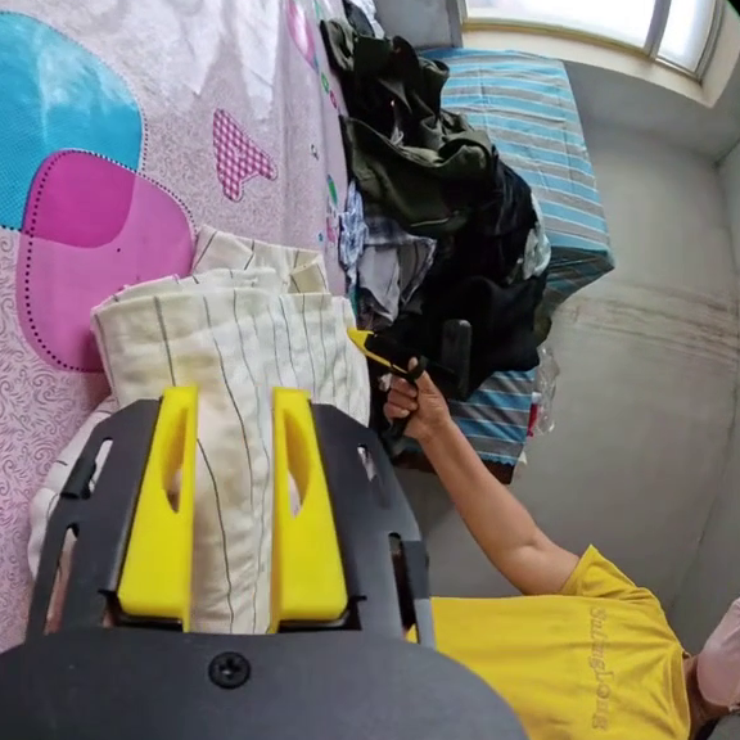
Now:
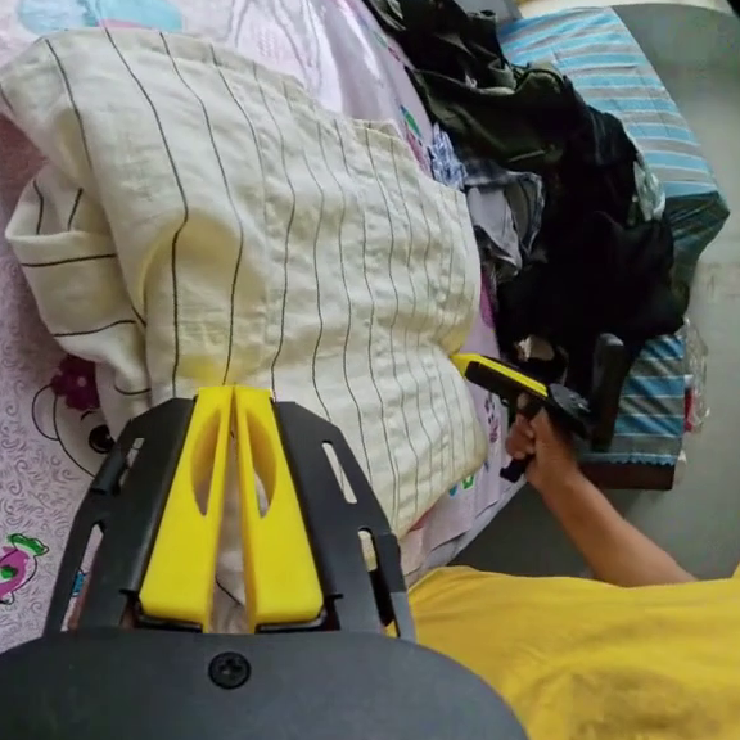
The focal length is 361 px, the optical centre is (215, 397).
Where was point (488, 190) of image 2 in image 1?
[383, 250]
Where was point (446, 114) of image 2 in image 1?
[365, 174]
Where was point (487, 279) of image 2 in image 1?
[364, 327]
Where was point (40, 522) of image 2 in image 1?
hidden
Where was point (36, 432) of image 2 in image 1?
hidden
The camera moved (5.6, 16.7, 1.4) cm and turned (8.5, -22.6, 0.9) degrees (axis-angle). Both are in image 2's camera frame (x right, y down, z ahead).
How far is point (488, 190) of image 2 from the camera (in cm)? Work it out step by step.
Match in image 1: (383, 250)
Lens distortion: too large to triangulate
Depth by eye ≈ 49.1 cm
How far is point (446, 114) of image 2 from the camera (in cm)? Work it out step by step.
Match in image 1: (365, 174)
Lens distortion: too large to triangulate
Depth by eye ≈ 44.3 cm
